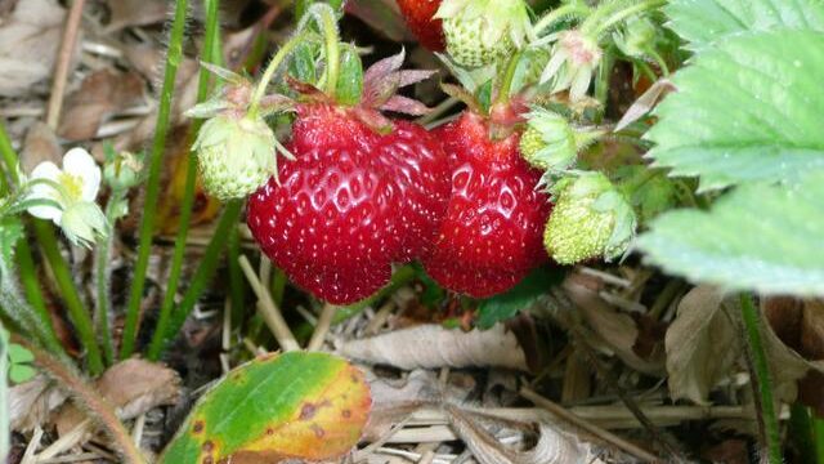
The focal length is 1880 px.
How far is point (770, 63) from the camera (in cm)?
29.4
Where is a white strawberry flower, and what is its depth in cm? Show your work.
Pixel: (70, 196)
Edges: (53, 163), (89, 245)
Apparent size = sqrt((89 - 53)^2 + (245 - 163)^2) = 90 px
True size: about 1.7 cm
Distance from the camera = focal length * true size / apparent size = 1880 * 1.7 / 90 = 35.5 cm
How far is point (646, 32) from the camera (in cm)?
33.0
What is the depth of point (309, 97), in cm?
32.3
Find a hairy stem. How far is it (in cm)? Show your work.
Pixel: (106, 279)
Edges: (106, 362), (112, 191)
Apparent size = sqrt((112 - 106)^2 + (362 - 191)^2) = 171 px
True size: about 3.6 cm
Distance from the camera = focal length * true size / apparent size = 1880 * 3.6 / 171 = 39.6 cm
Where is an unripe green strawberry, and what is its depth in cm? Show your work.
Pixel: (589, 221)
Edges: (558, 262), (613, 186)
Apparent size = sqrt((613 - 558)^2 + (262 - 186)^2) = 94 px
True size: about 1.6 cm
Distance from the camera = focal length * true size / apparent size = 1880 * 1.6 / 94 = 32.0 cm
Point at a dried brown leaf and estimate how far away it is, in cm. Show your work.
Pixel: (439, 348)
Edges: (339, 348), (523, 351)
Apparent size = sqrt((523 - 339)^2 + (351 - 348)^2) = 184 px
True size: about 4.1 cm
Distance from the camera = focal length * true size / apparent size = 1880 * 4.1 / 184 = 41.9 cm
